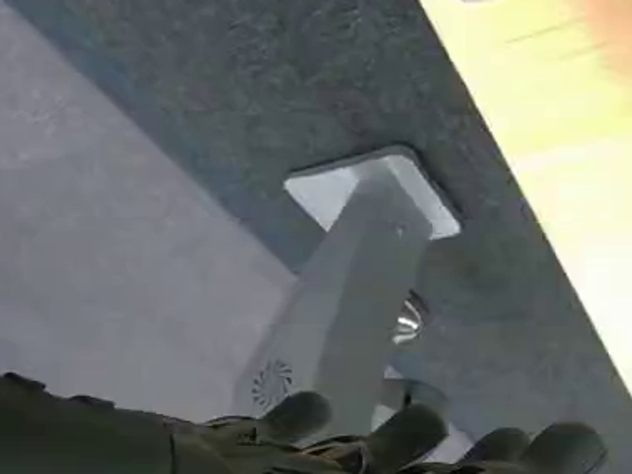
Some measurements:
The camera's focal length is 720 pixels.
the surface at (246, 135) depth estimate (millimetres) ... 1559
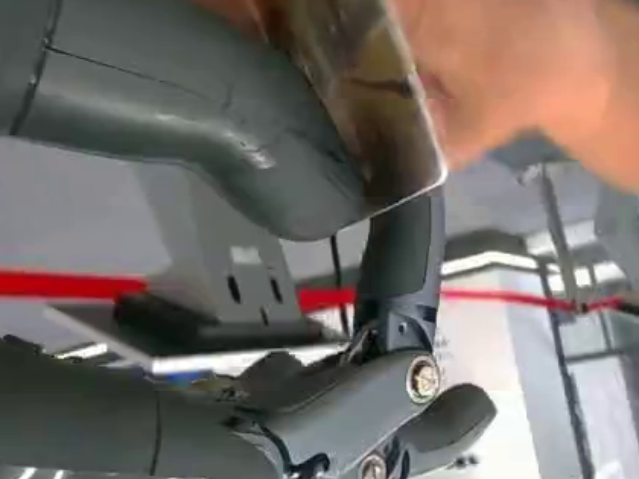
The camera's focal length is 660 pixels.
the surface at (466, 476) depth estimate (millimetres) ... 4787
